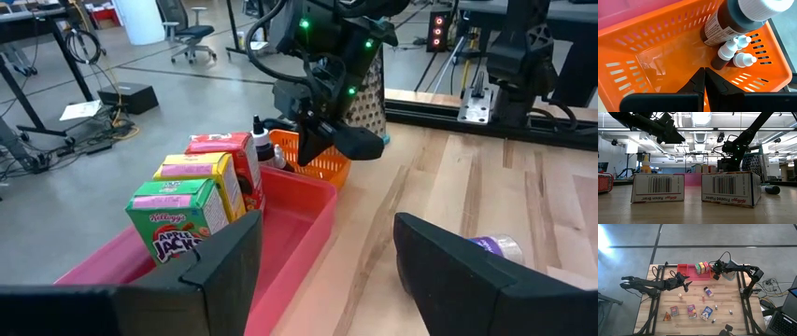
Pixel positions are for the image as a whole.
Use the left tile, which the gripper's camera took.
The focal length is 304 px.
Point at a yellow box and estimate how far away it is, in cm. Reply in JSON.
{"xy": [202, 173], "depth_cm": 29.9}
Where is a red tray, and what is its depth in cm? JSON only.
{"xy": [299, 224], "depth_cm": 40.3}
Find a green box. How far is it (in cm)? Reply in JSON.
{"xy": [177, 219], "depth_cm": 27.3}
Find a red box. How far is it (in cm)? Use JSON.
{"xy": [224, 148], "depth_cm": 33.7}
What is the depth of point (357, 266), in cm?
34.3
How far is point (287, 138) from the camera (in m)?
0.510
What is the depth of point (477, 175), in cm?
45.7
